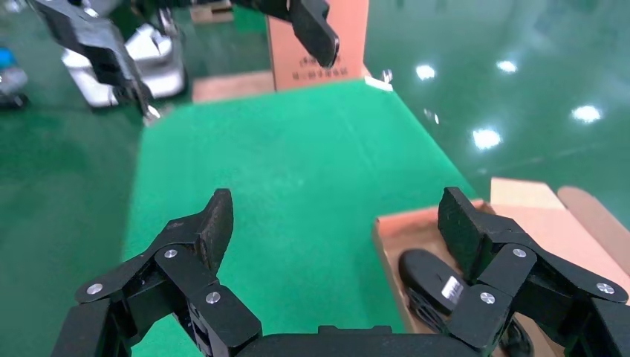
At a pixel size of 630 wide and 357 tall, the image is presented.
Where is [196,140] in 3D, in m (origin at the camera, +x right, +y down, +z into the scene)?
(-0.248, -0.085, 0.665)

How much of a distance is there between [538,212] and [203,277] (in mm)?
616

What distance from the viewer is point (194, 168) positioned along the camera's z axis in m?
0.611

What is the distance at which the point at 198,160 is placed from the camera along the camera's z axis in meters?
0.626

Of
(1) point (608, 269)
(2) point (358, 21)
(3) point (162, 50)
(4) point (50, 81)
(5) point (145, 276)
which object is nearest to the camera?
(5) point (145, 276)

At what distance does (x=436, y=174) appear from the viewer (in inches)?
23.29

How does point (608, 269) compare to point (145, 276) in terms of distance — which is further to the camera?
point (608, 269)

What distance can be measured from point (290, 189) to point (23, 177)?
1665mm

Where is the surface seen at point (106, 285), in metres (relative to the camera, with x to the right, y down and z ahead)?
(-0.058, 0.028, 0.088)

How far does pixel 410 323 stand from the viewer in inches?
15.80

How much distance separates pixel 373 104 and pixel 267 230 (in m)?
0.401

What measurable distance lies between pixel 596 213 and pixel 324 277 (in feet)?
1.586

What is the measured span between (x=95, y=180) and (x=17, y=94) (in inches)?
39.38

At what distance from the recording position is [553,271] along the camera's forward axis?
96 millimetres

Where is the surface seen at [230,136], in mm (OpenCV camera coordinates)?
(-179, -95, 672)

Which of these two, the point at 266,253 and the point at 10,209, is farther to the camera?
the point at 10,209

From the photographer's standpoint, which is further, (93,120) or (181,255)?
(93,120)

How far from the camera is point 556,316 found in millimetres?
95

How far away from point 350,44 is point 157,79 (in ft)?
3.732

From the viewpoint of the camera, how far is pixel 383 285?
17.87 inches

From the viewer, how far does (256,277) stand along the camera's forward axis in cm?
46.0

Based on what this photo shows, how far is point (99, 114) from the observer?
1.865 metres

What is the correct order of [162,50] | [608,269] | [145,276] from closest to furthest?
[145,276]
[608,269]
[162,50]
